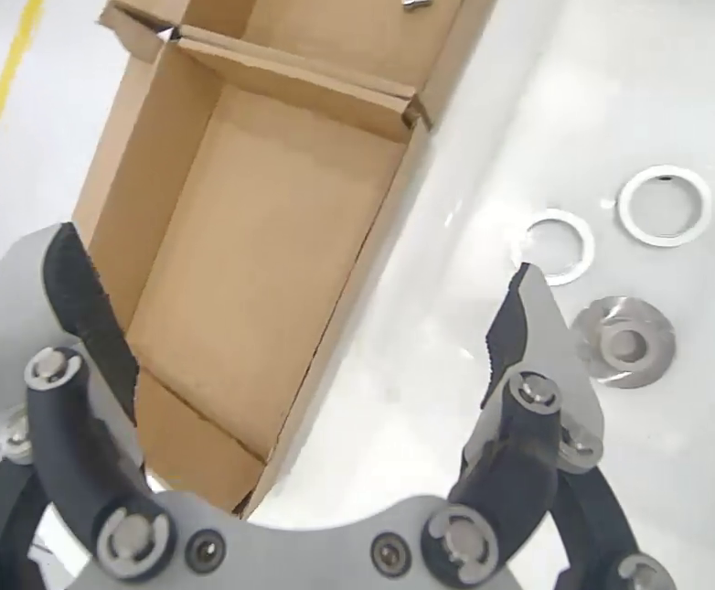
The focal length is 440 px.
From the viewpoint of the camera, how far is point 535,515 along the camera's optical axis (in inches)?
2.95

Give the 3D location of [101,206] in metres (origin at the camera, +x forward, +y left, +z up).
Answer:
(0.357, 0.228, 0.077)

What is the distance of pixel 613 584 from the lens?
0.073m

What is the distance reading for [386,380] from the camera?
0.341 m

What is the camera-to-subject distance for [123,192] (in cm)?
36.1

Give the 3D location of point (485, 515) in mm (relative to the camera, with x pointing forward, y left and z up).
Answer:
(73, -19, -34)

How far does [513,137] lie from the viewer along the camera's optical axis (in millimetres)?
309

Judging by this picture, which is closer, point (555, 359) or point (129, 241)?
point (555, 359)

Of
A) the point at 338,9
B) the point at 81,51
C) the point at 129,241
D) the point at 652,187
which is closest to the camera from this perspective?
the point at 652,187

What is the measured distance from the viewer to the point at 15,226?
149.6cm

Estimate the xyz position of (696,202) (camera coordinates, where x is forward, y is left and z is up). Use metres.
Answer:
(0.281, -0.207, 0.056)

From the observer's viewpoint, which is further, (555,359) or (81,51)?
(81,51)

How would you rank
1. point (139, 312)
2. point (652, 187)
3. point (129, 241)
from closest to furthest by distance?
point (652, 187) < point (129, 241) < point (139, 312)

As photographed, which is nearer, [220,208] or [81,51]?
[220,208]

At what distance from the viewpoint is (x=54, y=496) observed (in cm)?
6.5

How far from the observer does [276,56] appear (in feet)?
0.954

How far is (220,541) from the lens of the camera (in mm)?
64

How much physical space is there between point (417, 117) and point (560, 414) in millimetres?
236

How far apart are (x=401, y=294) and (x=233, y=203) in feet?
0.562

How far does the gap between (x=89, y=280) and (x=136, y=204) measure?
0.321 metres

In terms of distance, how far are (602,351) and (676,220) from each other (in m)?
0.094

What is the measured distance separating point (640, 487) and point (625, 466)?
1.5 cm

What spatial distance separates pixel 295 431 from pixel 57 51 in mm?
1829
